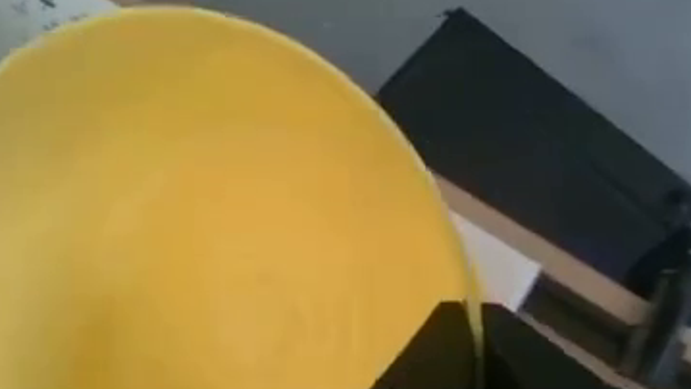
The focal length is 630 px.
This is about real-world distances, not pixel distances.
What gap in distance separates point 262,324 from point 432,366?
80 mm

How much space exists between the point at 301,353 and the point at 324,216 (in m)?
0.034

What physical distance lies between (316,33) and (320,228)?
122.5 centimetres

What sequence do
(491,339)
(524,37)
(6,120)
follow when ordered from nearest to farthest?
(491,339)
(6,120)
(524,37)

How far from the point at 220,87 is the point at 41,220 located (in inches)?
2.03

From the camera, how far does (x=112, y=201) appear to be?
0.149 m

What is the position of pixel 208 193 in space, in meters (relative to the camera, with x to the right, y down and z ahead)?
(-0.031, 0.000, 0.150)

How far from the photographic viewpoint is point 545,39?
48.50 inches

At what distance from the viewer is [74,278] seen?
0.151 metres

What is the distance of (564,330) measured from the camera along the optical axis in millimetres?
315

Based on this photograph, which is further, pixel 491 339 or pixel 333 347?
pixel 333 347

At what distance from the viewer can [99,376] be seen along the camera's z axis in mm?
151

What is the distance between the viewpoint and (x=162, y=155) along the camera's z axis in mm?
146

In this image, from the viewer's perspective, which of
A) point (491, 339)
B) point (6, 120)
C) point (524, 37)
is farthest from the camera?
point (524, 37)

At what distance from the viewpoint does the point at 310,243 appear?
0.485 feet

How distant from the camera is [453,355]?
3.21 inches

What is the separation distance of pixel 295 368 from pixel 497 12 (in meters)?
1.239

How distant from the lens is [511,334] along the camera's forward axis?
89mm

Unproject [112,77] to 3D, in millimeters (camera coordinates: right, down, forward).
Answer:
(-45, -23, 131)

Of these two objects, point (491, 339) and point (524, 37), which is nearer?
point (491, 339)

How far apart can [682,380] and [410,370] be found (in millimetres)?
287

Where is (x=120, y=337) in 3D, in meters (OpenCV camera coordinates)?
(-0.053, 0.035, 0.154)
